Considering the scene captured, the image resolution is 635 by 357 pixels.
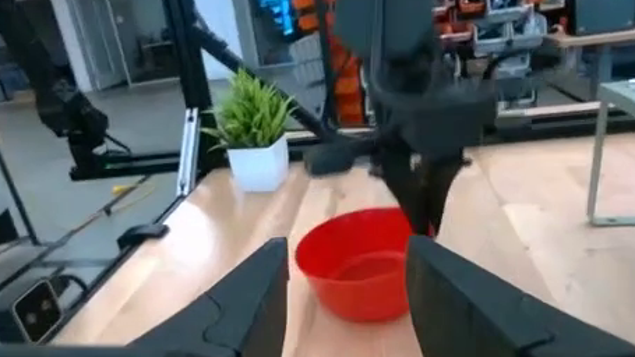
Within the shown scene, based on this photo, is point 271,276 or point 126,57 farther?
point 126,57

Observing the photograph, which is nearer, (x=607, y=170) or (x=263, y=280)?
(x=263, y=280)

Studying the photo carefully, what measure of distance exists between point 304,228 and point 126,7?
4540 mm

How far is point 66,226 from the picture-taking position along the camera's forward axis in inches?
100.52

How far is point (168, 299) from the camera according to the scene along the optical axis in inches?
16.58

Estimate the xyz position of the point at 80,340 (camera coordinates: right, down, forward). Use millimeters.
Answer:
(-204, 140, 380)

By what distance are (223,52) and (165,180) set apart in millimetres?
249

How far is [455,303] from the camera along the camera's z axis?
0.261ft

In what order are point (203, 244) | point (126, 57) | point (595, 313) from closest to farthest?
point (595, 313) < point (203, 244) < point (126, 57)

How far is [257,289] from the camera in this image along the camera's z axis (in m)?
0.076

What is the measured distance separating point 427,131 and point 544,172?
32.8 cm

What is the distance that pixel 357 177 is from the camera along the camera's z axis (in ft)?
2.115

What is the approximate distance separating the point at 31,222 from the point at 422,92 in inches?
114.40

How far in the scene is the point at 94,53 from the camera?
14.299 ft

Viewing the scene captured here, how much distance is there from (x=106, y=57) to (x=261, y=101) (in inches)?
175.25

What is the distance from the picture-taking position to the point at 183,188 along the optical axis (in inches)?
26.82

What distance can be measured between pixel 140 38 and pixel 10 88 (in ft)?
4.179

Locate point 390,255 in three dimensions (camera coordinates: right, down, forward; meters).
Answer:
(0.068, 0.073, 0.431)

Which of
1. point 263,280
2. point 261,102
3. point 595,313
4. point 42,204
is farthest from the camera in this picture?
point 42,204

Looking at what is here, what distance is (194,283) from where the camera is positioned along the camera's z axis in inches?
17.38

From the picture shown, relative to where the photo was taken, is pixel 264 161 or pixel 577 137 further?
pixel 577 137

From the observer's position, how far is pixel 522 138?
26.92 inches

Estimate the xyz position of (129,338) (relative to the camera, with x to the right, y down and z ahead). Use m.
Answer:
(-0.159, 0.134, 0.374)
